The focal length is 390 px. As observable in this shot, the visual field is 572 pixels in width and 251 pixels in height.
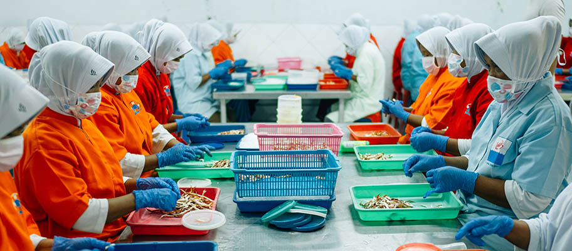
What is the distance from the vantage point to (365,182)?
2314mm

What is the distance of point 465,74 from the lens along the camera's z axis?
8.21 feet

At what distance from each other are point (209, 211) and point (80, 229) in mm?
535

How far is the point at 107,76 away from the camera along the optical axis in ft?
6.25

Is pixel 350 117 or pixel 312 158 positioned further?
pixel 350 117

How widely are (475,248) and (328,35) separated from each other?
5.57m

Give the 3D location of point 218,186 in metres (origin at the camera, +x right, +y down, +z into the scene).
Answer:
(-0.39, 0.35, 2.27)

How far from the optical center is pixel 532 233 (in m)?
1.47

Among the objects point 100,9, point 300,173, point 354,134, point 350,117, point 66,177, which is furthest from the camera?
point 100,9

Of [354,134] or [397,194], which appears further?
[354,134]

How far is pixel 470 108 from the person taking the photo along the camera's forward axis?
2430mm

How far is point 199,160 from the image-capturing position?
8.40 ft

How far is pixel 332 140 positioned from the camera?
2.65 m

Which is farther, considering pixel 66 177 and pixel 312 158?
pixel 312 158

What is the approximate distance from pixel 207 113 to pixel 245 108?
45.5 inches

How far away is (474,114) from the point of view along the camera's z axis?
2422mm

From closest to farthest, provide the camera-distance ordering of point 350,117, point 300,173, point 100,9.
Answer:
point 300,173 < point 350,117 < point 100,9

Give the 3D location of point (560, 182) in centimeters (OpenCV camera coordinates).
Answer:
(114, 24, 162)

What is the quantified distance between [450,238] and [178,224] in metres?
1.19

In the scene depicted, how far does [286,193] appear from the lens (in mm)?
1943

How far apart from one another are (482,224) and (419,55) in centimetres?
441

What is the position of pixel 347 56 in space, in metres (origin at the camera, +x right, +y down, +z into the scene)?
(0.97, -1.08, 6.18)

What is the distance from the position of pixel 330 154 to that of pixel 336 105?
3.25 metres
